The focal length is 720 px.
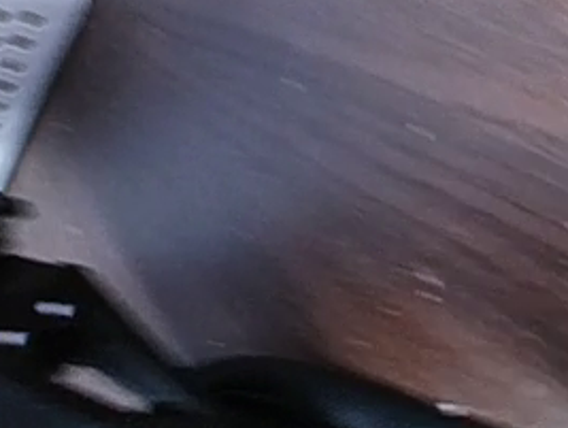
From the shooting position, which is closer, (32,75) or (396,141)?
(396,141)

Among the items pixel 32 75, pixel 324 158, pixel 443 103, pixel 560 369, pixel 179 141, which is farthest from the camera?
pixel 32 75

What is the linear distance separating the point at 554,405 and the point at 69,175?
244mm

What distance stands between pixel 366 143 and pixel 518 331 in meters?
0.055

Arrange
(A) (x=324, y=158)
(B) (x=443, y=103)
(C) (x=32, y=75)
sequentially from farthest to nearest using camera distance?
(C) (x=32, y=75), (A) (x=324, y=158), (B) (x=443, y=103)

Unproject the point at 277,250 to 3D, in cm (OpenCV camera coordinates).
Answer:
(-0.2, 0.9, 18.7)

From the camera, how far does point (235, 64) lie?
0.204m

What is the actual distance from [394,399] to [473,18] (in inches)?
3.21

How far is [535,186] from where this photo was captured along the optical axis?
12.5cm

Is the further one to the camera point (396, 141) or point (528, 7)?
point (396, 141)

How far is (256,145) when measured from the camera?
0.194 m

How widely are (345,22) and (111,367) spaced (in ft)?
0.341

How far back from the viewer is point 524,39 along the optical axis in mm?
126

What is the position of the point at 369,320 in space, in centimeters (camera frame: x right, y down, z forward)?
(1.9, 2.4, 16.0)

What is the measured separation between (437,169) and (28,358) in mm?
96

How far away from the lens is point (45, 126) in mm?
342

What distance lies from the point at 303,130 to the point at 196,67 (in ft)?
0.196

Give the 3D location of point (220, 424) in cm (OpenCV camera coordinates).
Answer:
(-1.5, 4.8, 16.0)

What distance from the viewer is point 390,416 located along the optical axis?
5.86 inches

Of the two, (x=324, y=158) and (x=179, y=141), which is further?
(x=179, y=141)

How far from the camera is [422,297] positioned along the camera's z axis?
0.147 metres

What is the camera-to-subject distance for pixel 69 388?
148 millimetres

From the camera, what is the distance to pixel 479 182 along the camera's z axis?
0.135 metres
